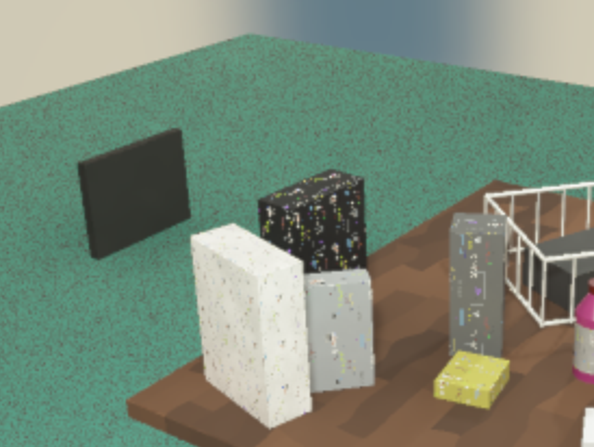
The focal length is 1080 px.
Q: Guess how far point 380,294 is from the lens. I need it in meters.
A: About 1.72 m
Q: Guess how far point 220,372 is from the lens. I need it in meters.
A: About 1.46 m
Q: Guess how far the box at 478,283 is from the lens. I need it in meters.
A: About 1.47 m
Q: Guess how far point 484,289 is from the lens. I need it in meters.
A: About 1.47 m
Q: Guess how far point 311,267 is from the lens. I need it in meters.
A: About 1.54 m
